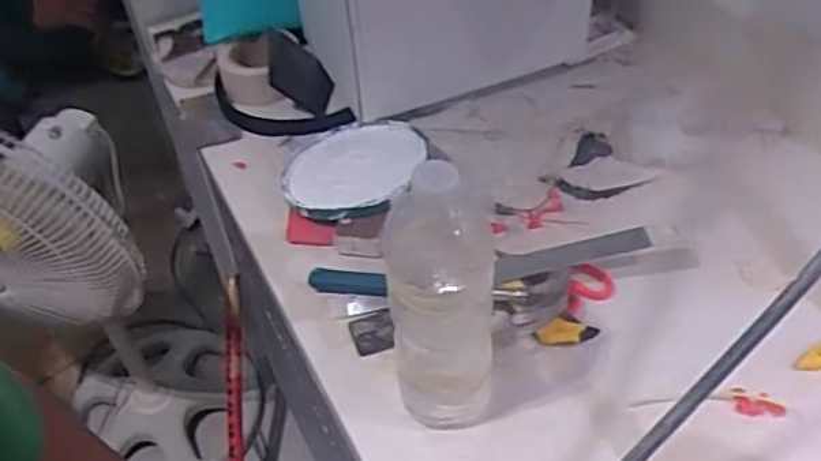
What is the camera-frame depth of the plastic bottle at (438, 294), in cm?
58.4
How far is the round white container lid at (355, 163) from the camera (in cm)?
88.5
